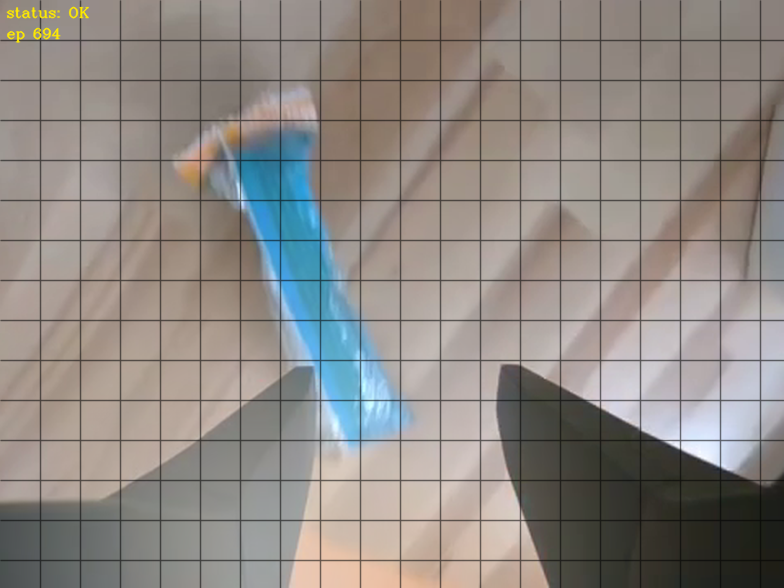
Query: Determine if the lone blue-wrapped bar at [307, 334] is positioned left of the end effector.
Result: yes
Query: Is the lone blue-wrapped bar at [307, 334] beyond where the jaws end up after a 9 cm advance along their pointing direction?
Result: no
